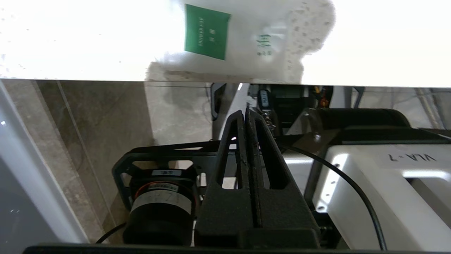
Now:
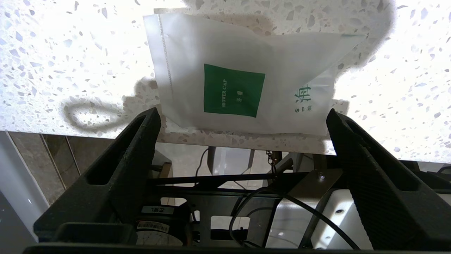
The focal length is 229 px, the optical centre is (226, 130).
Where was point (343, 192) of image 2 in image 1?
[338, 147]
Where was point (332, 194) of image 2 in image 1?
[328, 149]
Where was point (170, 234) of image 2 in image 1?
[179, 193]
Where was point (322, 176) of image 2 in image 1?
[318, 135]
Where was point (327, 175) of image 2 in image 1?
[322, 135]
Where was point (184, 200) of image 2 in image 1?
[191, 163]
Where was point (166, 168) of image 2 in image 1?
hidden
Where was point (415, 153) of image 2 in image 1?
[387, 77]
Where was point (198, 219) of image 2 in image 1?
[204, 183]
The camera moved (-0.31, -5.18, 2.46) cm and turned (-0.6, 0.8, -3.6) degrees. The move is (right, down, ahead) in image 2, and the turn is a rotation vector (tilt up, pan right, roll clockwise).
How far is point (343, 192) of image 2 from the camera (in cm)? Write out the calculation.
Match in image 1: (338, 147)
Lens distortion: small
Corrected for the turn = (338, 147) rotated by (0.6, -0.8, 3.6) degrees = (333, 151)
Parallax in y = 151 - 192 = -41 px
Pixels from centre = 151 - 130 = 21 px
Depth = (focal length * move down - pixels from centre * move ahead) / parallax = (229 * (-5.18) - 21 * 2.46) / (-41) = (-1186.22 - 51.66) / (-41) = -1237.88 / (-41) = 30.2 cm
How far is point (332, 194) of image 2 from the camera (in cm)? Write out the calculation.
Match in image 1: (328, 149)
Lens distortion: small
Corrected for the turn = (328, 149) rotated by (0.6, -0.8, 3.6) degrees = (323, 153)
Parallax in y = 153 - 194 = -41 px
Pixels from centre = 153 - 130 = 23 px
Depth = (focal length * move down - pixels from centre * move ahead) / parallax = (229 * (-5.18) - 23 * 2.46) / (-41) = (-1186.22 - 56.58) / (-41) = -1242.8 / (-41) = 30.3 cm
